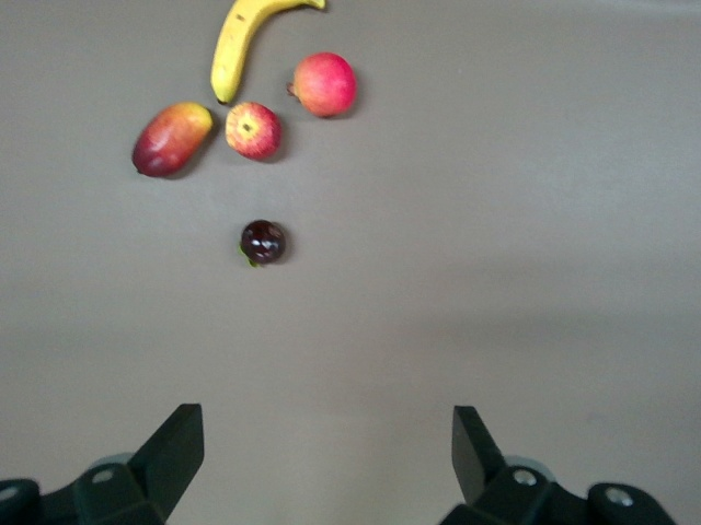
If the robot turns its camera a little to the left, does the banana move toward the middle of the view?
=> yes
Moving sideways, through which edge could the banana leave the frame after the shorter trip: left or right?
=> left
